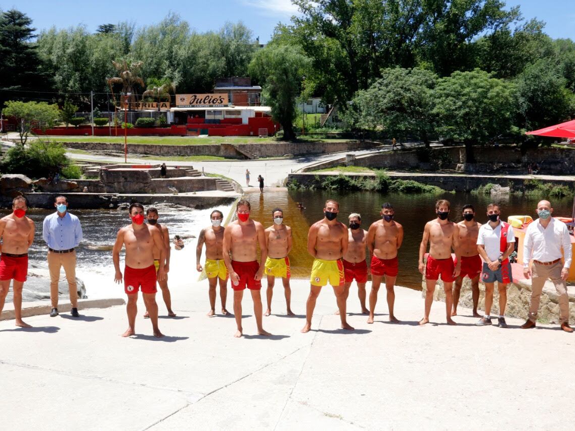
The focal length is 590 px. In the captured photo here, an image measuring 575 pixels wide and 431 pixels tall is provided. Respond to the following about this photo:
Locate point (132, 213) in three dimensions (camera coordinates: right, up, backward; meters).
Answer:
(-2.11, 0.03, -7.98)

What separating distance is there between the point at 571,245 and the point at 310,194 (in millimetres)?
30134

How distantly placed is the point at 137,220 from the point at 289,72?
4460 centimetres

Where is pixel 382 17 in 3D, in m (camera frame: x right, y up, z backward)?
(8.65, 18.03, -53.42)

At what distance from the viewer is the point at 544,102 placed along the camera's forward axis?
48331 millimetres

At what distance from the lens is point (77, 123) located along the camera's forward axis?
59577 millimetres

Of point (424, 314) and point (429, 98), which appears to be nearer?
point (424, 314)

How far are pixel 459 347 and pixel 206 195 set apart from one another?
93.6 feet

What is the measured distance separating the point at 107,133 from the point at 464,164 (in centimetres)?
3226

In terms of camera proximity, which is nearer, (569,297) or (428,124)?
(569,297)

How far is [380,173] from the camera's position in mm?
43182

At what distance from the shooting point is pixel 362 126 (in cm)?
4959

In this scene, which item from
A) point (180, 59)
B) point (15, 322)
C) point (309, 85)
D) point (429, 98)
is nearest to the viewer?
point (15, 322)

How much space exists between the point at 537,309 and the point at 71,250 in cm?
733

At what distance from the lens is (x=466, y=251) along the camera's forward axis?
9414mm

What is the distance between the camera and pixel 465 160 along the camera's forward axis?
49656 millimetres

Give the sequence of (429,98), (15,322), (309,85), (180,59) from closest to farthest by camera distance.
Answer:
(15,322)
(429,98)
(309,85)
(180,59)

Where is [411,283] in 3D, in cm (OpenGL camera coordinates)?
(364, -198, -1720)

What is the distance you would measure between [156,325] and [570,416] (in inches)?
200

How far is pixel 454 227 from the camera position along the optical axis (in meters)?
8.97

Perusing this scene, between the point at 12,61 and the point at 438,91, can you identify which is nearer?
the point at 438,91

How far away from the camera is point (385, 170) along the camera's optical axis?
46.4 m

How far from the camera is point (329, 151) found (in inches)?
2050
